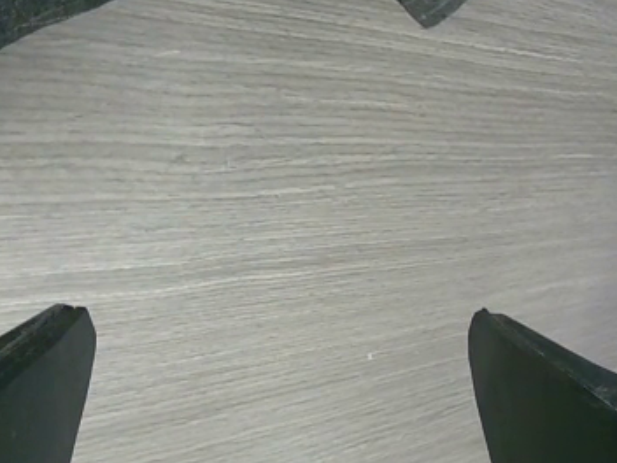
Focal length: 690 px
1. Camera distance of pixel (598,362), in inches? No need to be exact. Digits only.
20
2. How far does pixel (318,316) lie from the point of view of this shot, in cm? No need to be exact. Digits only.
31
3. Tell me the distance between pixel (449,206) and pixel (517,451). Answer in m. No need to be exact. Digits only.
0.23
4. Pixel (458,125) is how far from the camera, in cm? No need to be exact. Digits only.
33
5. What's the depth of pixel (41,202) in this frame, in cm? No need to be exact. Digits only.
22
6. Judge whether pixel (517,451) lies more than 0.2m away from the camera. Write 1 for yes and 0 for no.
0
